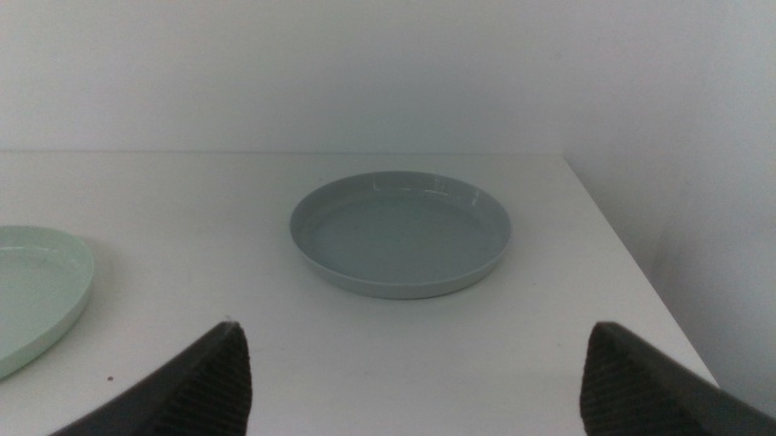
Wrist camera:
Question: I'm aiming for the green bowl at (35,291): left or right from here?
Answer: Left

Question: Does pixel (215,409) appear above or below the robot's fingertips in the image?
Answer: Below

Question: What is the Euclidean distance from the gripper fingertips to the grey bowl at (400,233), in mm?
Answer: 364 millimeters

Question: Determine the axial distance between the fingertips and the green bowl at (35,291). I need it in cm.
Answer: 25.1 centimeters

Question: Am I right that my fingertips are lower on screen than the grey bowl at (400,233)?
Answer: Yes

